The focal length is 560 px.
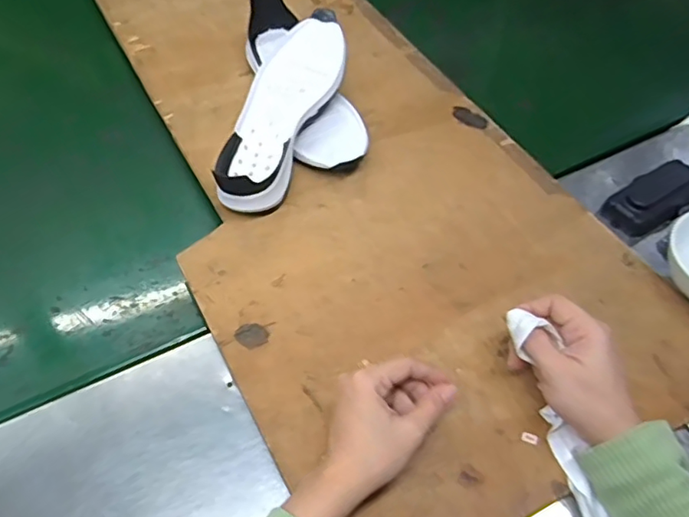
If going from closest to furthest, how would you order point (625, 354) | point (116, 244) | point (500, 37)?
point (625, 354)
point (116, 244)
point (500, 37)

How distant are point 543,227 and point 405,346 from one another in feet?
0.660

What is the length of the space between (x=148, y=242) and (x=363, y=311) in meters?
0.255

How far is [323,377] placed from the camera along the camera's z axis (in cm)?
48.1

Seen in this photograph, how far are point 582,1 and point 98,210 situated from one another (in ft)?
4.386

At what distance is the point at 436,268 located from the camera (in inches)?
21.82

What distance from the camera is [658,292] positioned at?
54.3cm

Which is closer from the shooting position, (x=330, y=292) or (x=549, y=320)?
(x=549, y=320)

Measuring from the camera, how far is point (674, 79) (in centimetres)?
145.1

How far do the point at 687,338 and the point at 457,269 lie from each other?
0.202 m

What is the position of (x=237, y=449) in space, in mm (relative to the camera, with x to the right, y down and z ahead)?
(-90, 161, 455)

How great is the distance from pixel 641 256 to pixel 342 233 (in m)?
0.299

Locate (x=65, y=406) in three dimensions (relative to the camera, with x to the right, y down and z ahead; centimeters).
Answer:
(-24.8, 13.1, 47.1)

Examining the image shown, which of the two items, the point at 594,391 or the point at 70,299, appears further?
the point at 70,299

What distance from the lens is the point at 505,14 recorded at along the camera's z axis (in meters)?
1.606

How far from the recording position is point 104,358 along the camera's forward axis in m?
0.515

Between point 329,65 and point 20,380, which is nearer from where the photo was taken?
point 20,380

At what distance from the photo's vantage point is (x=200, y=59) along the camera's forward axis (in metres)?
0.734

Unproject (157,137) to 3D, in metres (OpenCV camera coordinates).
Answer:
(-0.230, -0.148, 0.684)

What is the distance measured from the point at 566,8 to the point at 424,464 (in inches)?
55.86

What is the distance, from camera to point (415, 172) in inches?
25.08

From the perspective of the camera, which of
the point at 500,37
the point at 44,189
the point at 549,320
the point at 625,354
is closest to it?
the point at 549,320

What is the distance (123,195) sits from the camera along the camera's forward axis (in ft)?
2.116
